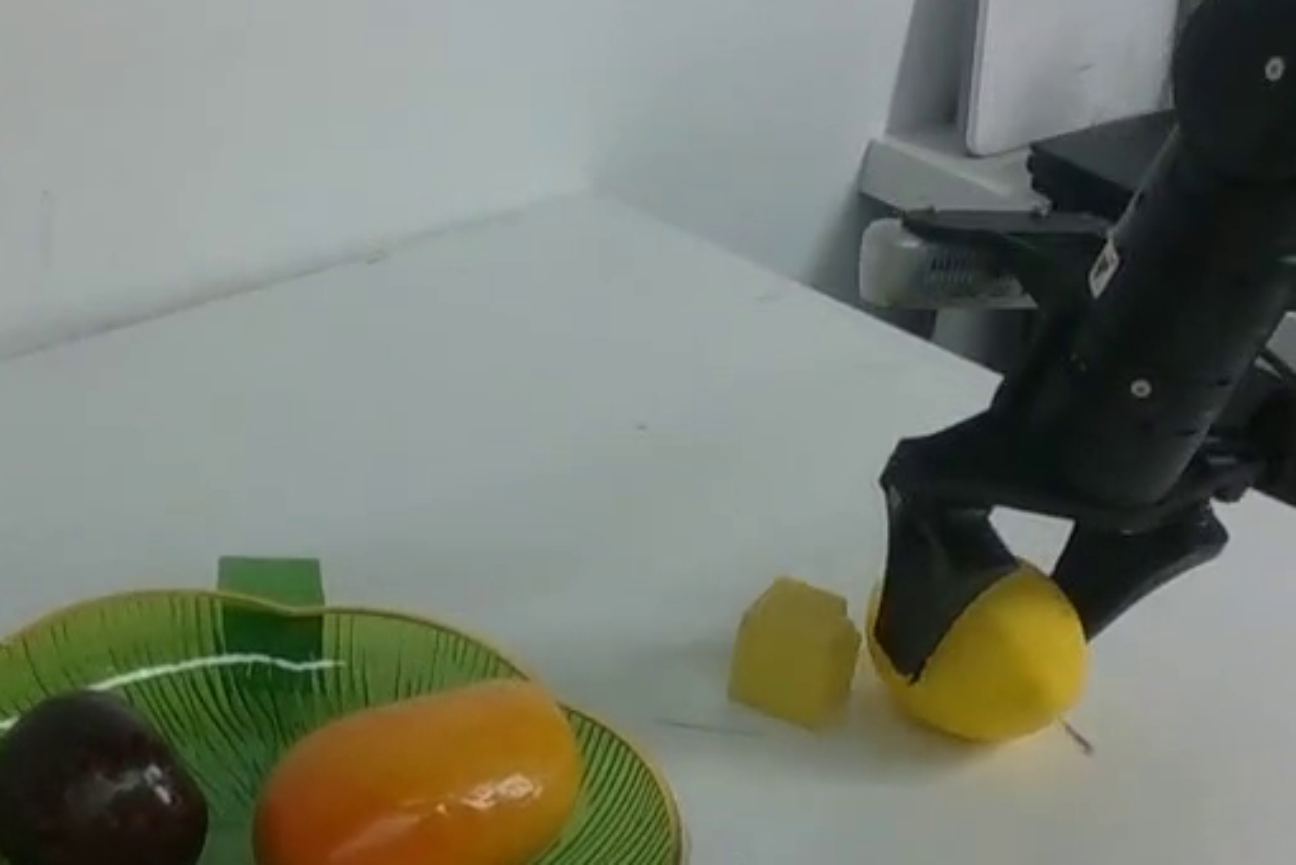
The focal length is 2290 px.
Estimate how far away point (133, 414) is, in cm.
94.1
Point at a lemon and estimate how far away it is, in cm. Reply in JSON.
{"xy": [1005, 673], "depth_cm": 78.8}
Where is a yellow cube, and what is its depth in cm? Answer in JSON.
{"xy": [790, 660], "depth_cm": 80.5}
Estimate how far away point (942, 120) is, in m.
1.449
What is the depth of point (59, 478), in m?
0.886
